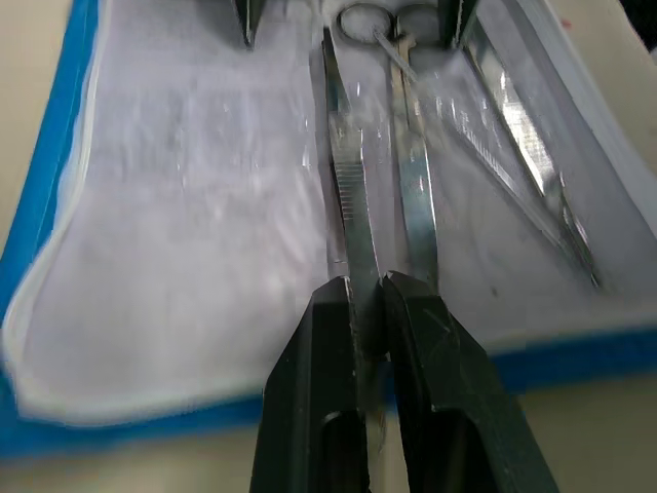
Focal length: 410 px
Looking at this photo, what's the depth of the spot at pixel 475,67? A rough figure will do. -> 6 in.
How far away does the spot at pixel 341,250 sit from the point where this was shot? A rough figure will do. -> 4 in.
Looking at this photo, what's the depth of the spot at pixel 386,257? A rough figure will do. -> 4 in.
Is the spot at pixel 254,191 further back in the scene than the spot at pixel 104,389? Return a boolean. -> True
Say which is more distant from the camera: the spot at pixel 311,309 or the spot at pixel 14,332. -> The spot at pixel 14,332.
